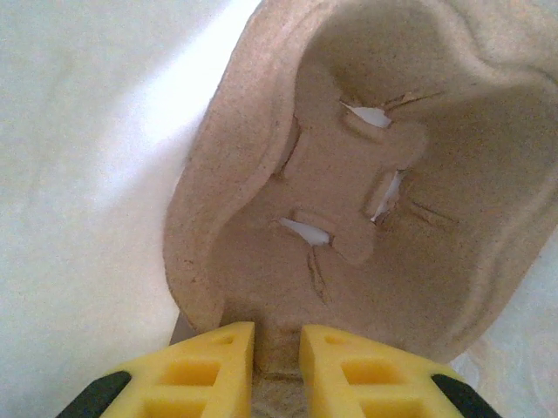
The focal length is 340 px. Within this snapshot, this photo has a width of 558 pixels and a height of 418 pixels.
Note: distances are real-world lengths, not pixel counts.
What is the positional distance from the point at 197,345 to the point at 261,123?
0.05m

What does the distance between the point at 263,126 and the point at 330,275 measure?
0.07 m

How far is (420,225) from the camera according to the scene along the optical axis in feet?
0.40

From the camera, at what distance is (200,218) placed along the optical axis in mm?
84

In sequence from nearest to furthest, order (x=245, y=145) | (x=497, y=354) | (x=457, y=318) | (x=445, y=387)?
(x=445, y=387)
(x=245, y=145)
(x=457, y=318)
(x=497, y=354)

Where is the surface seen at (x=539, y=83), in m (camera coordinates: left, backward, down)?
(-0.072, -0.092, -0.034)

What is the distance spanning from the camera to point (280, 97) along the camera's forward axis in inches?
2.98

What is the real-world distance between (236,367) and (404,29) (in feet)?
0.31

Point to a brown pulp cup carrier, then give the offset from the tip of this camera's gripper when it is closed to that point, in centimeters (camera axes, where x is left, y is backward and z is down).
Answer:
(349,200), offset (-2.6, -3.3, -3.8)

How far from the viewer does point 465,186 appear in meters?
0.12

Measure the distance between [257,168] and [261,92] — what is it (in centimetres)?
1.7

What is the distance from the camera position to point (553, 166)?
0.10 metres

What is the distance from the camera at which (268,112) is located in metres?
0.08

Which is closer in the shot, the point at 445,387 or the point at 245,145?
the point at 445,387

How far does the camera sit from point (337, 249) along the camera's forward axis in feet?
0.43

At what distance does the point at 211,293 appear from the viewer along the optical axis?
9.0 centimetres

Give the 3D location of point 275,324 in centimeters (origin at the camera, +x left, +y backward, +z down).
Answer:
(0.0, -9.3, 3.1)
